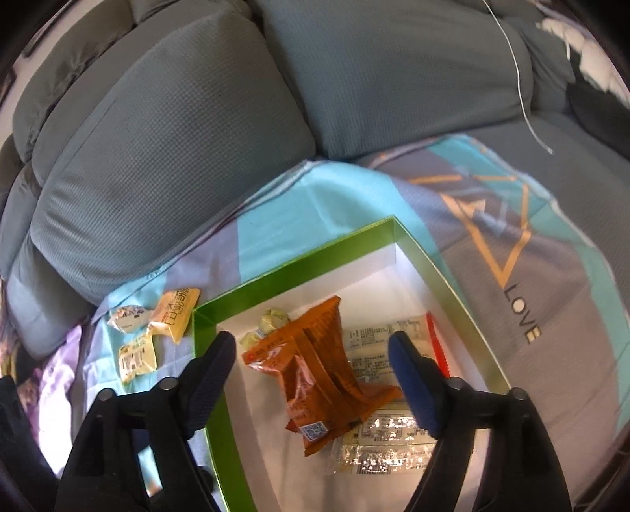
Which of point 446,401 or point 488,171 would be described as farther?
point 488,171

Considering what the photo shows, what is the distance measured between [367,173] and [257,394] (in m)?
0.305

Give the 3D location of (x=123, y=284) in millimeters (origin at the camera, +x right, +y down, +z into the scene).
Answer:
(-416, 34, 414)

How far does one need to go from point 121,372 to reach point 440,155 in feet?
2.013

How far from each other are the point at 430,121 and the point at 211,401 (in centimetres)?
48.4

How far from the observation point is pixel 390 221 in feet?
0.641

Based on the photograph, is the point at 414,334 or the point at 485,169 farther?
the point at 485,169

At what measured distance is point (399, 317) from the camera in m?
0.211

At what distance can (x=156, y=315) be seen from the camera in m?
0.285

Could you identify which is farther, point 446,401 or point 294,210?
point 294,210

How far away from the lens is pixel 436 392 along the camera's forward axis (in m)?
0.066

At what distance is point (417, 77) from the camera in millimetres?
284

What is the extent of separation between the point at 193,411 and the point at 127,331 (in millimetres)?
352

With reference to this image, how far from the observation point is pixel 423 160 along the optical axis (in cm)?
33.2

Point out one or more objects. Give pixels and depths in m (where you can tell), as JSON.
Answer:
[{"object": "cloth", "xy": [512, 276], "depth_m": 0.189}, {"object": "orange snack pack", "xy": [315, 366], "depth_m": 0.129}, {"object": "crumpled yellow-green pack", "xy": [270, 319]}]

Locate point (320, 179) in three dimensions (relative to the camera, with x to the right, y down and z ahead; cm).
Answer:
(1.1, -14.1, 36.3)

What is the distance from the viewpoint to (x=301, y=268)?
0.206 meters

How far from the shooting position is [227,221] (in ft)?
1.299
